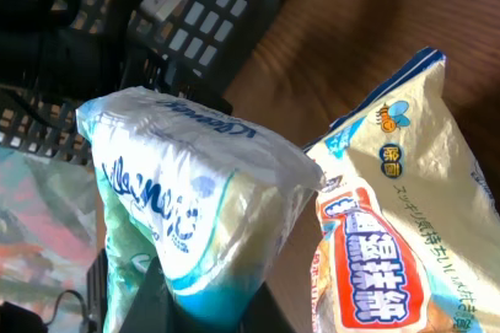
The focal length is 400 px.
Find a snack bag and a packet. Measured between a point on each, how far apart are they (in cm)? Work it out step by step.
Snack bag: pixel (425, 300), depth ≈ 19.9 cm
Packet: pixel (208, 183), depth ≈ 7.2 cm
Offset across the image ≈ 13.6 cm
Depth offset = 19.9 − 7.2 = 12.7 cm
Straight-line distance = √(offset across the image² + depth offset²) = √(13.6² + 12.7²) = 18.6 cm
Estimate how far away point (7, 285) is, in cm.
110.6
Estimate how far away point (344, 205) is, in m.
0.219
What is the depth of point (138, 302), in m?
0.069
